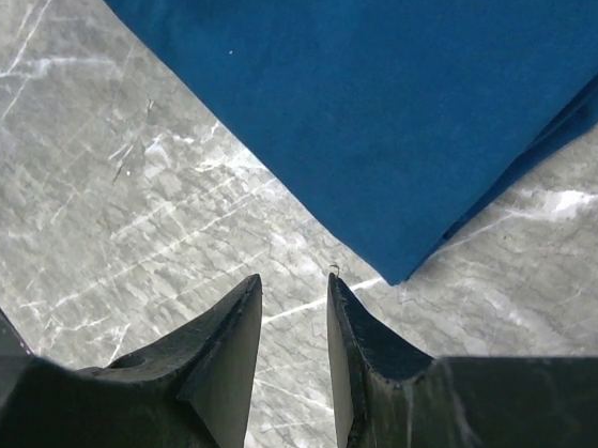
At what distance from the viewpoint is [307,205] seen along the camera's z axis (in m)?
0.249

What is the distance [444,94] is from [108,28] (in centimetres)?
24.2

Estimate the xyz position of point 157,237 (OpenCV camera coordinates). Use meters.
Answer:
(-0.106, 0.010, 0.316)

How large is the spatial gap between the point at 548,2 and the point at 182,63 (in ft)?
0.674

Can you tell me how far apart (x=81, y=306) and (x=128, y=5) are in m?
0.252

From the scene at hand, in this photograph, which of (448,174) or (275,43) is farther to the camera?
(275,43)

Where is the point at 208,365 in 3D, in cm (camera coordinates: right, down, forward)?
(-1.7, 2.7, 8.0)

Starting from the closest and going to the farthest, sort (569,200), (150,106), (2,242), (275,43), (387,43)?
(569,200) < (387,43) < (275,43) < (150,106) < (2,242)

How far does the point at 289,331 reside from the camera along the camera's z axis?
27.4 cm

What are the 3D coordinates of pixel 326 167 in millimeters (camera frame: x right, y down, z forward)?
(16, -32, 238)

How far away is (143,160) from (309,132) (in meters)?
0.138

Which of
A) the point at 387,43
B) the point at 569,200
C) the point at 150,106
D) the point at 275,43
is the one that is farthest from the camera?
the point at 150,106

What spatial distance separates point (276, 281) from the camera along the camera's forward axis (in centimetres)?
27.2

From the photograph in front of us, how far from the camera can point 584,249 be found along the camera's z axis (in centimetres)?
18.7

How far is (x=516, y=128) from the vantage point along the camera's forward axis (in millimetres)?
190

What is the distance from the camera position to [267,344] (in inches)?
11.19

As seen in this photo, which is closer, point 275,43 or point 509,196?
point 509,196

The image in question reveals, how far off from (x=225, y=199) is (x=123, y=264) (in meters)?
0.121

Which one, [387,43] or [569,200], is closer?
[569,200]

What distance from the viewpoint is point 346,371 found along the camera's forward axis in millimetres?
86

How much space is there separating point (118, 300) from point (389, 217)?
0.247 m

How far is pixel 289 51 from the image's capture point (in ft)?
0.776

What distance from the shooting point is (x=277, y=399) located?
288 millimetres
